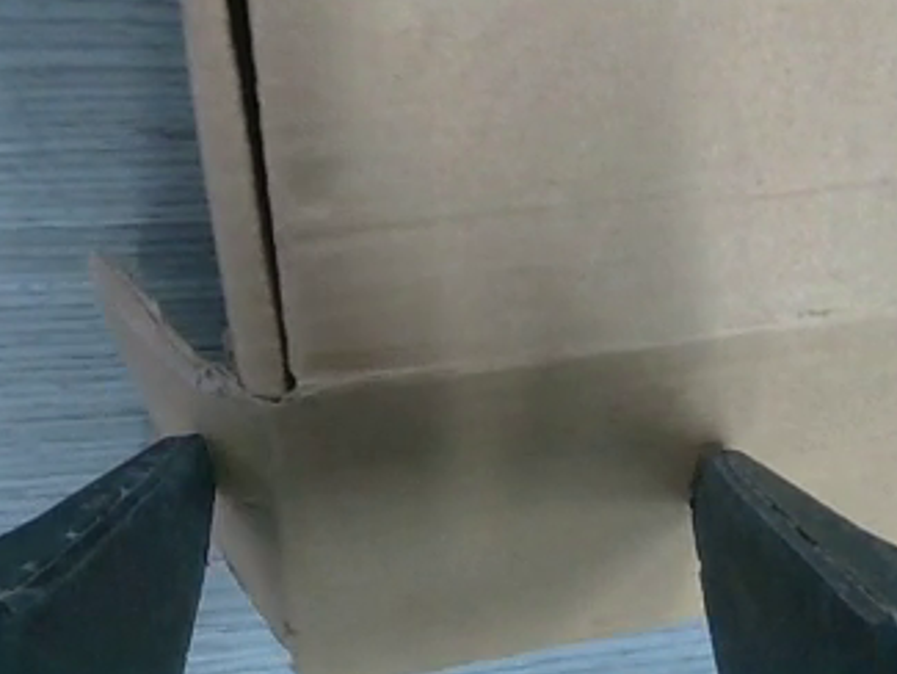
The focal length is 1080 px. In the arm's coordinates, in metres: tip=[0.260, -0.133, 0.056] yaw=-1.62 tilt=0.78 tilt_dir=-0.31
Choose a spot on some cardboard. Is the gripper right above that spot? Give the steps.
Cardboard: at (804, 67)
Where the gripper would land: (443, 456)
Offset right in the picture ≈ 0.044 m
Offset up in the picture ≈ 0.053 m
Picture right, in the arm's axes = (cos(yaw), sin(yaw)) = (cos(-1.62), sin(-1.62)) = (-0.049, -0.999)
Picture up, in the arm's axes = (-sin(yaw), cos(yaw)) = (0.999, -0.049)
Move = offset right × picture right + offset up × picture up = 0.044 × (-0.049, -0.999) + 0.053 × (0.999, -0.049) = (0.051, -0.047) m
New position = tip + move = (0.260, -0.133) + (0.051, -0.047) = (0.311, -0.180) m
Length of the move = √(0.051² + (-0.047)²) = 0.069 m
Lined up (within 0.02 m)? 0.069 ≥ 0.02, so no
